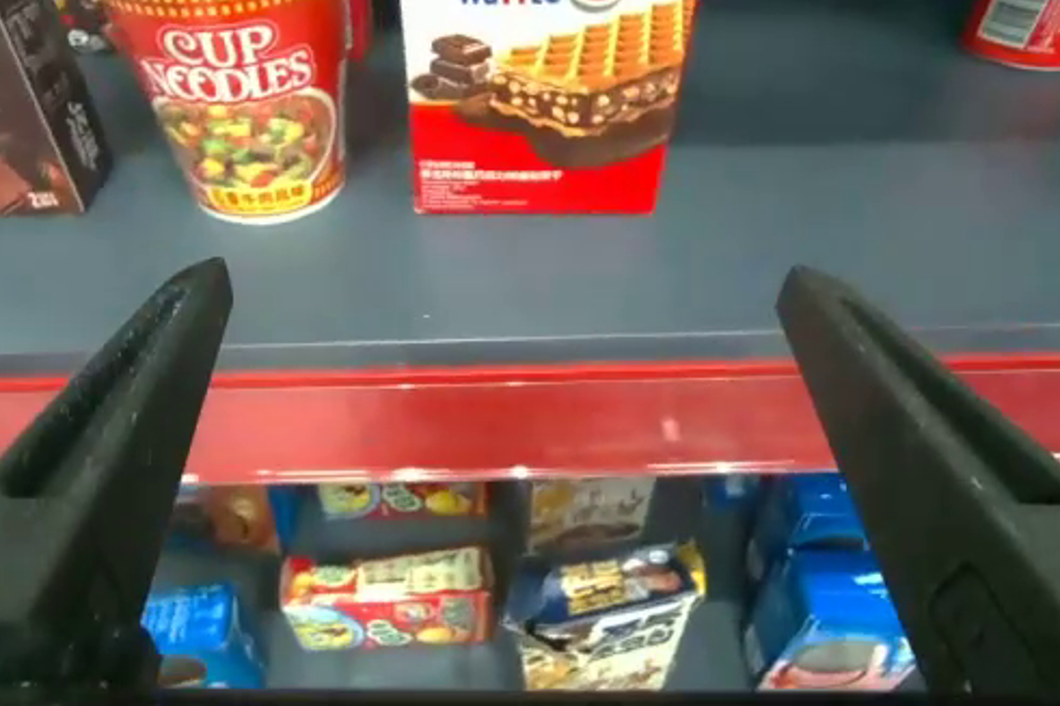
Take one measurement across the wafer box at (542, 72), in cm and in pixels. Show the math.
True span ≈ 9.4 cm
Edge pixels: (406, 72), (681, 72)
Span in pixels = 681 - 406 = 275 px
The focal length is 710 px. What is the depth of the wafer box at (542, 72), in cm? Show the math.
Distance = focal length × true span / span in pixels = 710 × 9.4 / 275 = 24.3 cm
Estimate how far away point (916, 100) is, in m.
0.354
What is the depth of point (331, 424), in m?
0.235
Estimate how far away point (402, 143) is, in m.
0.322
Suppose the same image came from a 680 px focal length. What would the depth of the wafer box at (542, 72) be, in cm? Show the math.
Distance = focal length × true span / span in pixels = 680 × 9.4 / 275 = 23.2 cm
